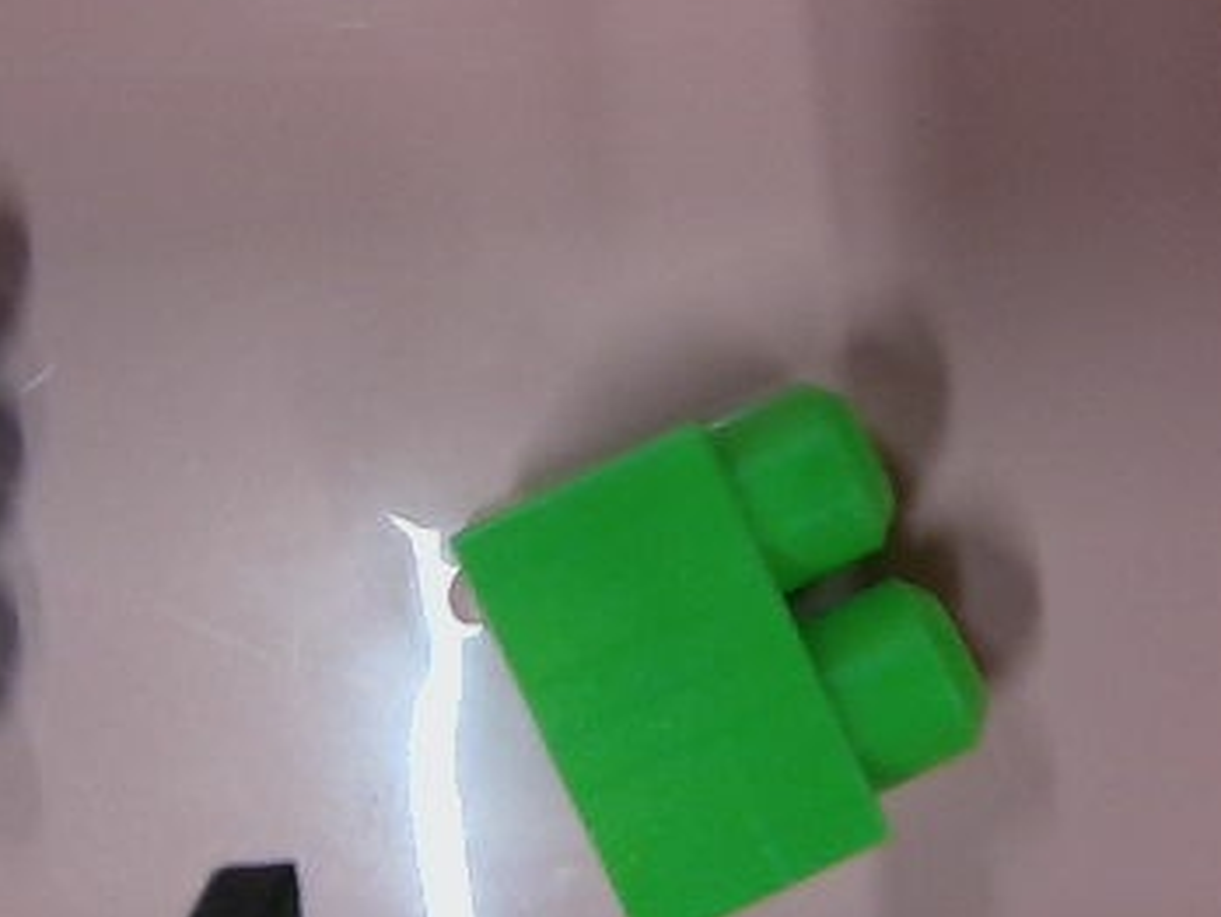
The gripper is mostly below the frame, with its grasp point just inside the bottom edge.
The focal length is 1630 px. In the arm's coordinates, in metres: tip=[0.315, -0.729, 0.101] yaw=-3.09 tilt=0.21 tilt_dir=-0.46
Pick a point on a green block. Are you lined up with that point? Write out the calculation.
Green block: pixel (715, 656)
Where the gripper would land: (839, 720)
Error right in the picture ≈ -0.017 m
Error up in the picture ≈ 0.009 m
Picture right, in the arm's axes = (cos(yaw), sin(yaw)) = (cos(-3.09), sin(-3.09)) = (-0.999, -0.052)
Picture up, in the arm's axes = (-sin(yaw), cos(yaw)) = (0.052, -0.999)
Move = error right × picture right + error up × picture up = -0.017 × (-0.999, -0.052) + 0.009 × (0.052, -0.999) = (0.017, -0.008) m
Target = tip + move = (0.315, -0.729) + (0.017, -0.008) = (0.332, -0.737) m
Length of the move = √(0.017² + (-0.008)²) = 0.019 m
Lined up (within 0.02 m)? 0.019 < 0.02, so yes
